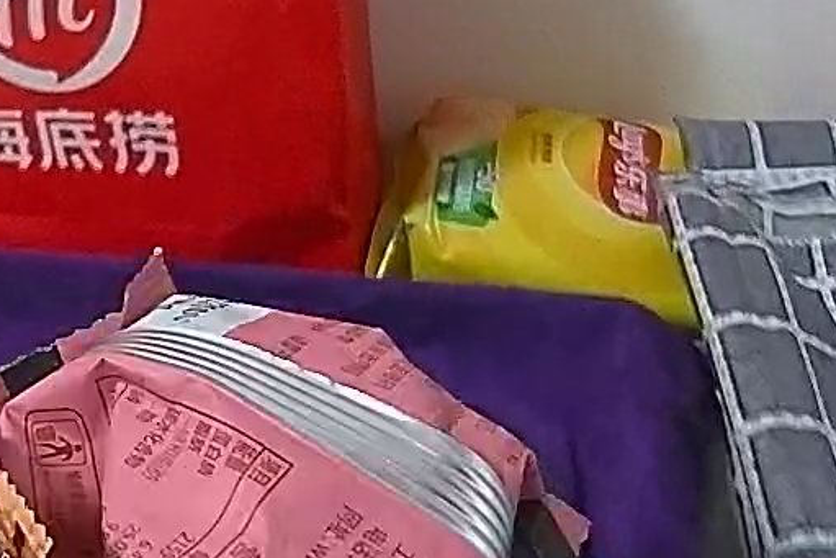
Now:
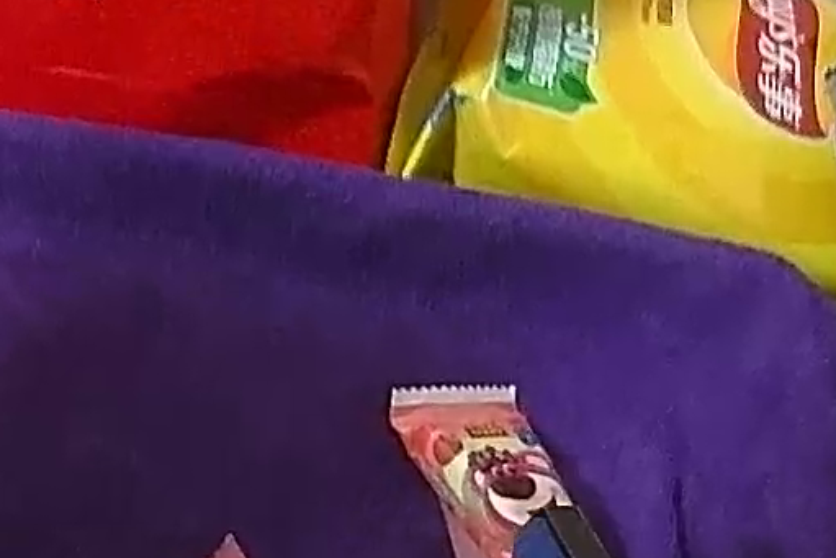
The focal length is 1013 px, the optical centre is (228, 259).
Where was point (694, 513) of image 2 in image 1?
[583, 462]
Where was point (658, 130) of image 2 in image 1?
[543, 230]
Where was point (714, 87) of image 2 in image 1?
[582, 199]
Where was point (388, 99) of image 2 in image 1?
[364, 228]
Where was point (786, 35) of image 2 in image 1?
[635, 158]
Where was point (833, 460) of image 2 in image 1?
[667, 407]
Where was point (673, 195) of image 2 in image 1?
[555, 270]
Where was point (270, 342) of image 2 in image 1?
hidden
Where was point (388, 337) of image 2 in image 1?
hidden
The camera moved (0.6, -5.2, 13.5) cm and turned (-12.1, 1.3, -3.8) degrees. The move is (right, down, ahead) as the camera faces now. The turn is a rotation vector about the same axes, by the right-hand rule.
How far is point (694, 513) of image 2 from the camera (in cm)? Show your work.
In image 1: (583, 462)
Lens distortion: too large to triangulate
Depth ≈ 21.0 cm
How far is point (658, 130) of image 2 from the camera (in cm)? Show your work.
In image 1: (543, 230)
Lens distortion: too large to triangulate
Depth ≈ 24.7 cm
